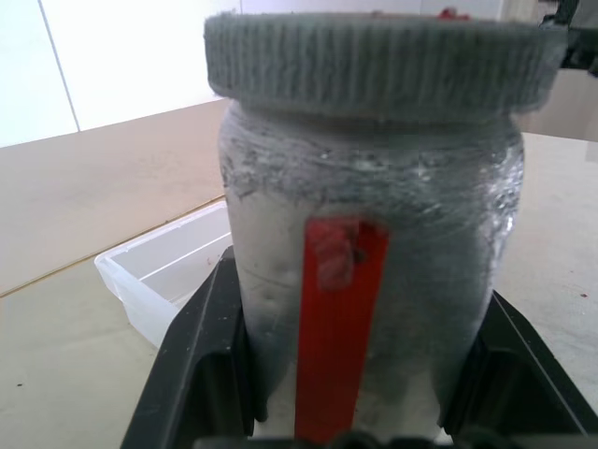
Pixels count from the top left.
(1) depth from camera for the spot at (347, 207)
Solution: roughly 5.6 centimetres
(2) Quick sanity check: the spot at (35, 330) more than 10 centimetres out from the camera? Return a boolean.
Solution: true
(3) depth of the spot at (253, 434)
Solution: roughly 7.4 centimetres
